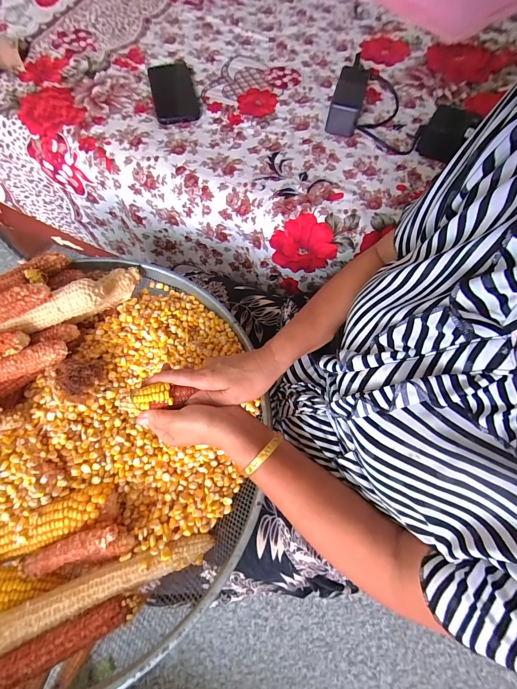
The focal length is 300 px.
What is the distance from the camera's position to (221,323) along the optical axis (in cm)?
45.5

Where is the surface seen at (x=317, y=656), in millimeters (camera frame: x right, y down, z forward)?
(120, 632, 614)

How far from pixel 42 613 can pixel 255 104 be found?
31.21 inches

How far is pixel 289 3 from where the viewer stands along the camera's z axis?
0.68 m

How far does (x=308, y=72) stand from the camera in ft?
1.97

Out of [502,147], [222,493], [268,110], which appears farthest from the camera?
[268,110]

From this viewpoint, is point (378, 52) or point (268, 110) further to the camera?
point (378, 52)

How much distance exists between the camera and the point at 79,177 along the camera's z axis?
0.54 meters

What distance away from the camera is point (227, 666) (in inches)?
23.91

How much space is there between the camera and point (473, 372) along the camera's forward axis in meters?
0.20

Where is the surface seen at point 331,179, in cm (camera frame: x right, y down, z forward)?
(12.0, -27.2, 50.0)

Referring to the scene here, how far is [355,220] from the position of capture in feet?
1.52

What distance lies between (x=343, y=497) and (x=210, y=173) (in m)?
0.50

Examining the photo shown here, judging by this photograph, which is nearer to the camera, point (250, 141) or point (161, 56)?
point (250, 141)

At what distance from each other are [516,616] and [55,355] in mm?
493

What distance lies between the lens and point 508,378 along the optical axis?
0.608 ft

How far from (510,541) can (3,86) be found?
0.90m

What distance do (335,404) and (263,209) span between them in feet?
1.13

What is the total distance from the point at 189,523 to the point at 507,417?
33.3 cm

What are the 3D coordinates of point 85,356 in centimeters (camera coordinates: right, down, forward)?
(-24.7, 1.8, 43.3)

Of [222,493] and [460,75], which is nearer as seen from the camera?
[222,493]

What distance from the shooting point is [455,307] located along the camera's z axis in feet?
0.67

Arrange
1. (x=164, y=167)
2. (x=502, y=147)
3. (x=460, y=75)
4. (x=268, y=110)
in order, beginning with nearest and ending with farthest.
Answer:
(x=502, y=147) → (x=164, y=167) → (x=268, y=110) → (x=460, y=75)
